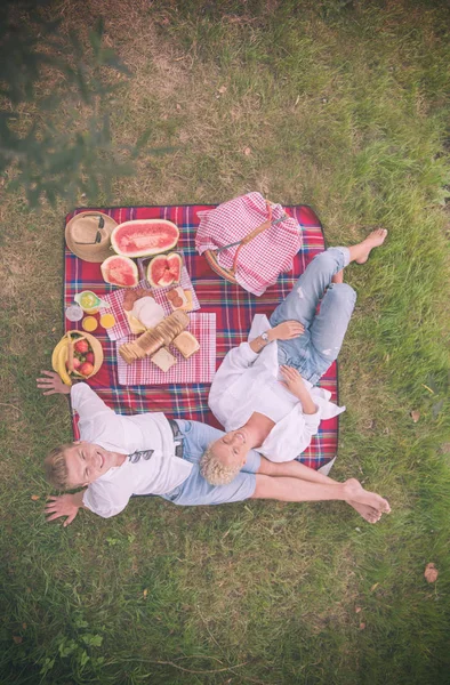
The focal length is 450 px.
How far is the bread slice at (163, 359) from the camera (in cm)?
453.9
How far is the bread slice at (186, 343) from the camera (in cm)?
450.0
